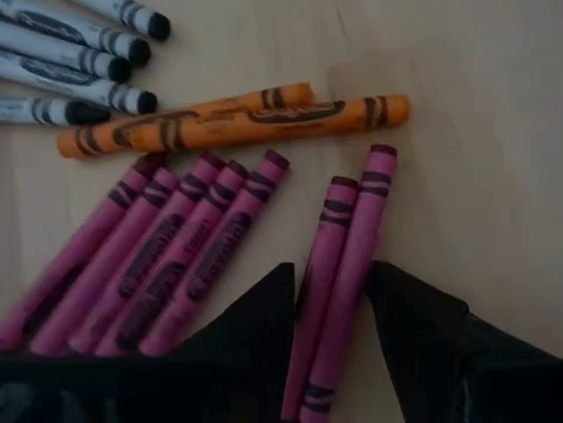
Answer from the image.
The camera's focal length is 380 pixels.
If every pixel's x is replaced by image width minus x, does the outermost magenta crayon @ (181, 311) then sit to the left or right of the orange crayon @ (358, 115)? right
Suppose the picture is mirrored left-to-right. Is the outermost magenta crayon @ (181, 311) then to the right or left of the orange crayon @ (358, 115)? right
